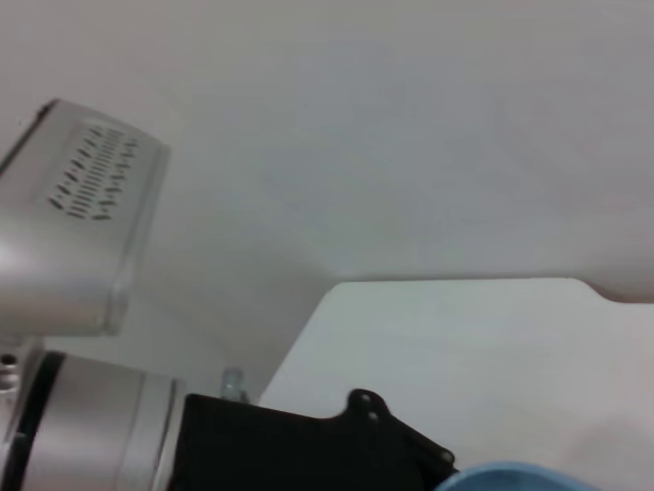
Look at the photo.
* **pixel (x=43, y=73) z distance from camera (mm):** 711
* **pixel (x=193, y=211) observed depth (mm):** 822
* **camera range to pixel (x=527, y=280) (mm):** 564
